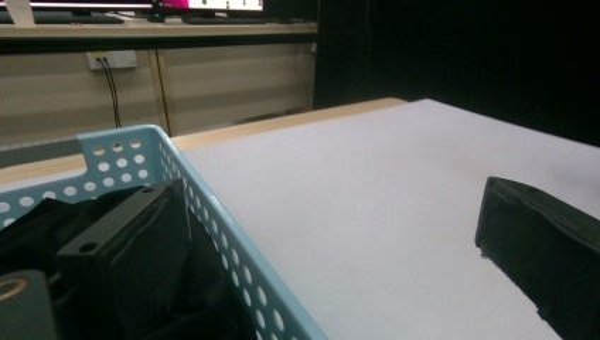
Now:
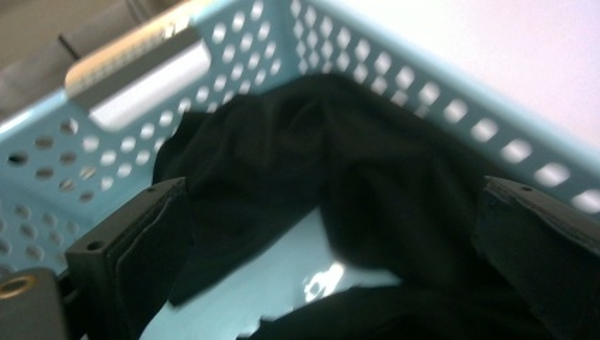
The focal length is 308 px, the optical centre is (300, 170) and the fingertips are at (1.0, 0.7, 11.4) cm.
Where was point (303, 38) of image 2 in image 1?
[164, 171]
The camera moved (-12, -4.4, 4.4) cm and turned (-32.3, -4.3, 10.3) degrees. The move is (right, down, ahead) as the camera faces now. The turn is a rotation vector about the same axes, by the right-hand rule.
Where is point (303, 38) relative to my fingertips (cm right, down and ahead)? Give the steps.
Same point in image 1: (164, 171)
Lens distortion: small
Without the rotation = (164, 171) rotated by (32.3, 4.3, -10.3) degrees = (159, 9)
Parallax in x = 159 - 303 = -144 px
Pixels from centre = 159 - 300 = -141 px
Depth = (focal length * move right - pixels from centre * move ahead) / parallax = (308 * (-12) - (-141) * 4.4) / (-144) = (-3696 - (-620.4)) / (-144) = -3075.6 / (-144) = 21.4 cm
Right of the camera = (x - centre x) * depth / focal length = (303 - 300) * 21.4 / 308 = 0.2 cm
Down from the camera = (y - centre y) * depth / focal length = (38 - 170) * 21.4 / 308 = -9.2 cm
Offset = (right, down, depth) - fingertips = (0.2, -9.2, 21.4) - (1.0, 0.7, 11.4) = (-0.8, -9.9, 10.0) cm
Between the fingers? no
